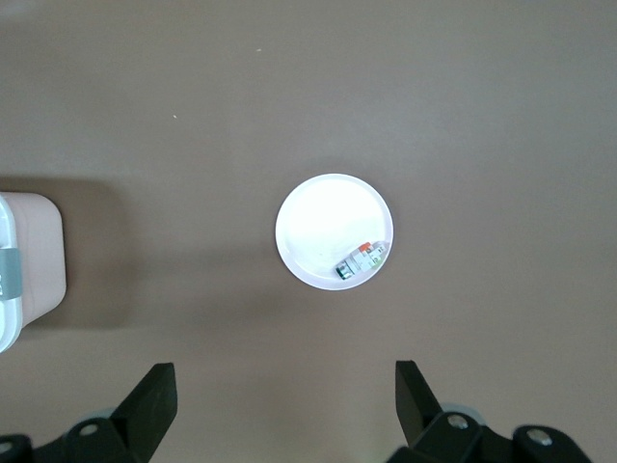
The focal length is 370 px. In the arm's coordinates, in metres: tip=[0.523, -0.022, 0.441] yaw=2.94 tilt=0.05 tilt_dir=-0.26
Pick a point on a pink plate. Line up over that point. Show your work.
Pink plate: at (318, 231)
Where the gripper would land: (315, 238)
Gap right in the picture ≈ 0.006 m
Gap up in the picture ≈ 0.011 m
Picture right, in the arm's axes = (cos(yaw), sin(yaw)) = (cos(2.94), sin(2.94)) = (-0.980, 0.200)
Picture up, in the arm's axes = (-sin(yaw), cos(yaw)) = (-0.200, -0.980)
Move = gap right · picture right + gap up · picture up = 0.006 · (-0.980, 0.200) + 0.011 · (-0.200, -0.980) = (-0.008, -0.010) m
Goal = tip + move = (0.523, -0.022) + (-0.008, -0.010) = (0.515, -0.032) m
Distance to move = √((-0.008)² + (-0.010)²) = 0.013 m
Already lined up (within 0.02 m)? 0.013 < 0.02, so yes
